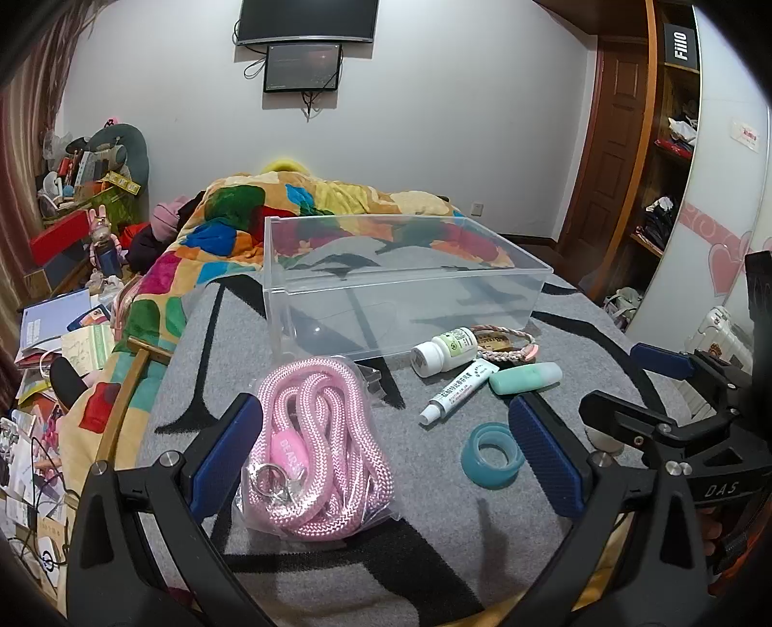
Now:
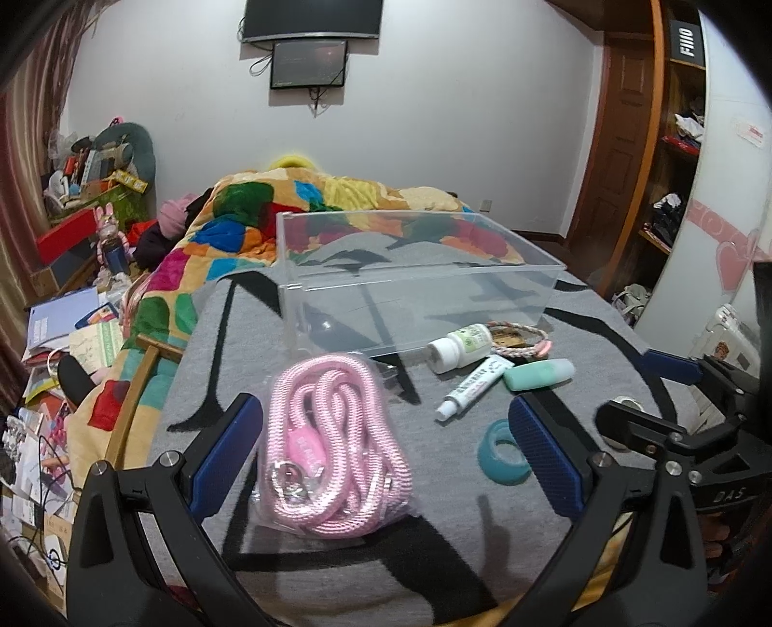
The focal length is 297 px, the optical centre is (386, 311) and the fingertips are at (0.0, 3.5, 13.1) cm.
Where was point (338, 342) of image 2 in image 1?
[325, 346]
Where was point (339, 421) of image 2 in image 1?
[322, 424]
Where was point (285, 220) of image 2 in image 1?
[273, 223]
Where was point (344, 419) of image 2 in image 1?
[327, 423]
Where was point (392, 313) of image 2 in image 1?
[378, 317]
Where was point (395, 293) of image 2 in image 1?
[382, 297]
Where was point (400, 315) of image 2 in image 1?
[385, 319]
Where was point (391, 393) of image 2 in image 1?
[374, 397]
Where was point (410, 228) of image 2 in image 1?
[401, 232]
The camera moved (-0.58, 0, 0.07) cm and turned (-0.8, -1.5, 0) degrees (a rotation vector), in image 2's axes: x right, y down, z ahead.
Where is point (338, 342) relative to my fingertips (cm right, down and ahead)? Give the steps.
In image 1: (325, 346)
Lens distortion: small
With the camera's turn undone = (325, 346) rotated by (0.8, 1.5, 0) degrees = (333, 342)
Disparity in x = 333 - 338 = -5 px, too small to triangulate
Depth: about 21.1 cm
Right of the camera = (x - centre x) * depth / focal length = (338 - 386) * 21.1 / 297 = -3.4 cm
Down from the camera = (y - centre y) * depth / focal length = (342 - 311) * 21.1 / 297 = 2.2 cm
Offset = (right, down, depth) - fingertips = (-3.4, 2.2, 21.1) - (0.0, 3.5, 13.1) = (-3.4, -1.3, 8.0) cm
Between the fingers? no
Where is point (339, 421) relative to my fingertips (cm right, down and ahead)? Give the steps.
In image 1: (322, 424)
Lens distortion: small
With the camera's turn undone = (322, 424) rotated by (0.8, 1.5, 0) degrees = (330, 419)
Disparity in x = 330 - 339 = -9 px, too small to triangulate
Depth: about 16.0 cm
Right of the camera: about -2.7 cm
Down from the camera: about 6.3 cm
Offset = (right, down, depth) - fingertips = (-2.7, 6.3, 16.0) - (0.0, 3.5, 13.1) = (-2.7, 2.8, 2.9) cm
Between the fingers? no
